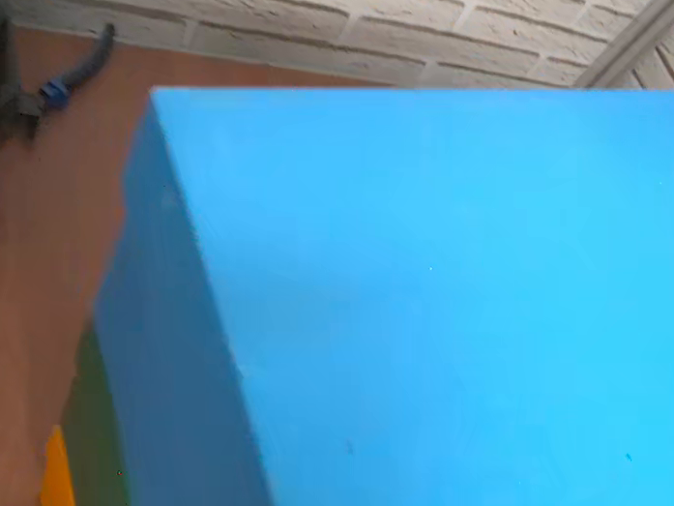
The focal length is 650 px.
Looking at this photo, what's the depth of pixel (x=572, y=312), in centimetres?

19.7 centimetres

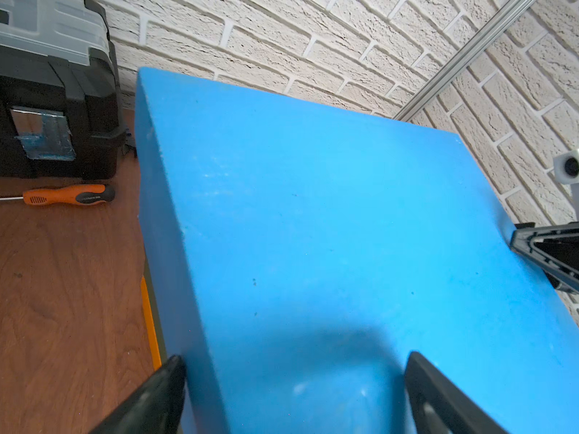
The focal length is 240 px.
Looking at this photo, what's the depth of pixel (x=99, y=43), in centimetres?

31.2 centimetres

